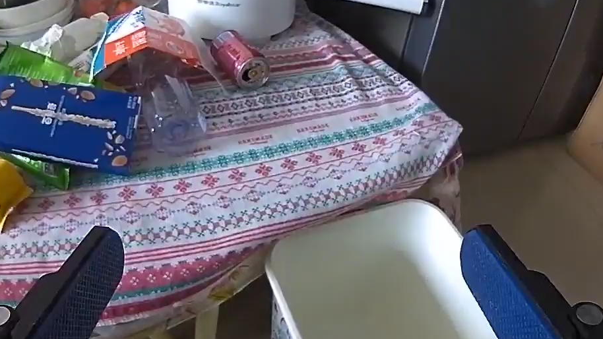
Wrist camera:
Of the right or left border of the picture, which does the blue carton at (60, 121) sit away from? right
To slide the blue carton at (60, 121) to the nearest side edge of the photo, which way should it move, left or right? left
